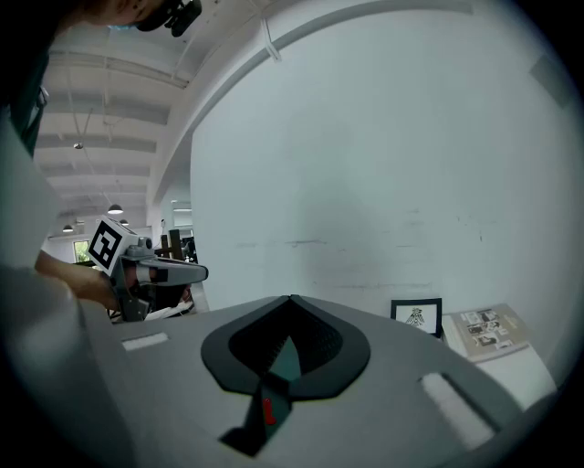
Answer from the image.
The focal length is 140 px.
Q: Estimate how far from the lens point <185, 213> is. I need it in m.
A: 3.780 m
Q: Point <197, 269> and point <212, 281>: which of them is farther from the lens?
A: point <212, 281>
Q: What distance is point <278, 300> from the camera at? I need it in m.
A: 0.098 m
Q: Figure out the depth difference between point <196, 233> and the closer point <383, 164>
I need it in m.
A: 0.637 m
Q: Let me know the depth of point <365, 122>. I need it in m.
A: 0.315 m
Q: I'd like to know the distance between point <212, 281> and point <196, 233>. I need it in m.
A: 0.392 m
